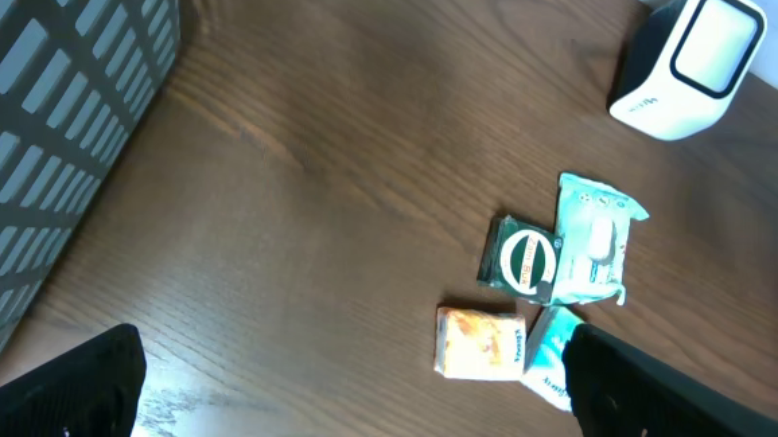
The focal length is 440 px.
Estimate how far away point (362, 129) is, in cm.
38.9
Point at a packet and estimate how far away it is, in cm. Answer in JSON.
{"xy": [596, 210], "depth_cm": 40.9}
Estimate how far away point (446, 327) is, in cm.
35.7
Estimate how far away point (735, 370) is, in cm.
44.4
